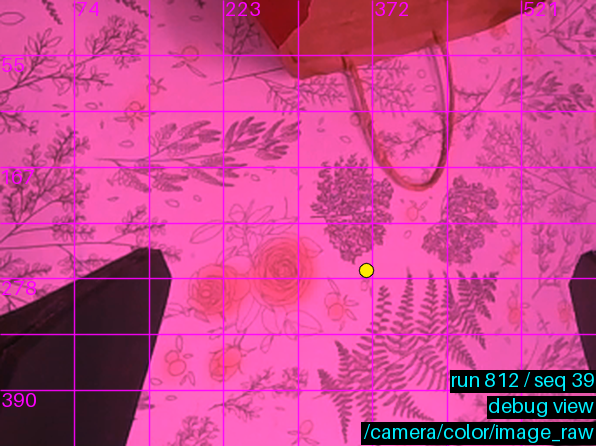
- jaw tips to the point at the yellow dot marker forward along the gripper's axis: 0.14 m
